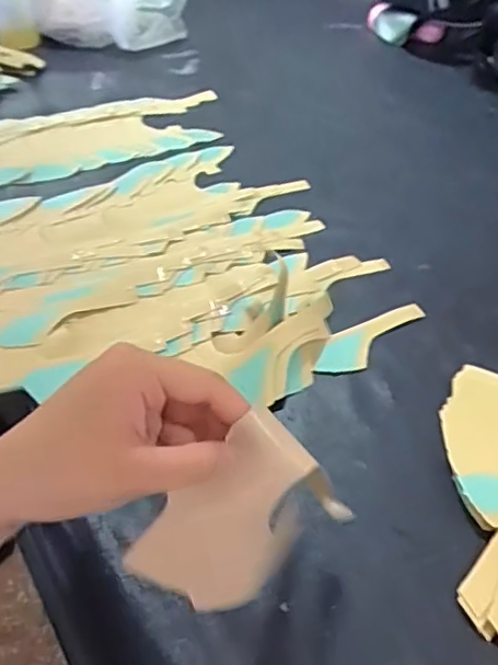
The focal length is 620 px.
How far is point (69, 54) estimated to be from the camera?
1078mm

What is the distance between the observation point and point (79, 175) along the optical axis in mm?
749

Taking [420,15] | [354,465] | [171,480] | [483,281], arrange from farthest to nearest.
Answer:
[420,15] → [483,281] → [354,465] → [171,480]

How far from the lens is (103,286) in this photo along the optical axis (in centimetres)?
58.2

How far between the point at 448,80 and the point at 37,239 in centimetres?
73.6

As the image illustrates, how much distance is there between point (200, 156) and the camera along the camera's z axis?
0.806 metres

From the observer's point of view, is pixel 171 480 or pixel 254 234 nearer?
pixel 171 480

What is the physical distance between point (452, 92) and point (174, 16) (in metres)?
0.495

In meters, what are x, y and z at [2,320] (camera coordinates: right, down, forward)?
(-0.217, -0.010, 0.557)

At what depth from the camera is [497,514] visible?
40.4 cm

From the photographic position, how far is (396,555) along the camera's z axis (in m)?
0.395

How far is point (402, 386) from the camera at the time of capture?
0.511 m

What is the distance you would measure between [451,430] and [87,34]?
3.096 feet

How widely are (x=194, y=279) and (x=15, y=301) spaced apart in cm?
16.4

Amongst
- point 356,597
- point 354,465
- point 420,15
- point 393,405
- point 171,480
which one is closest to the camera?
point 171,480

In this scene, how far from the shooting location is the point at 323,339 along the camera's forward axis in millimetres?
533

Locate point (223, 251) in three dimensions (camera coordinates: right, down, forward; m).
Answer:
(-0.025, -0.083, 0.642)

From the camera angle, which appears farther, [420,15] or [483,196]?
[420,15]

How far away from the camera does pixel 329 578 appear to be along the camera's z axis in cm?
38.0

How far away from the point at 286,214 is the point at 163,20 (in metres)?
0.597

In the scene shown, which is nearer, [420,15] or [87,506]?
[87,506]

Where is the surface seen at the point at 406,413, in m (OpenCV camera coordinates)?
(0.126, 0.065, 0.486)

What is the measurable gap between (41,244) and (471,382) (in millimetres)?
435
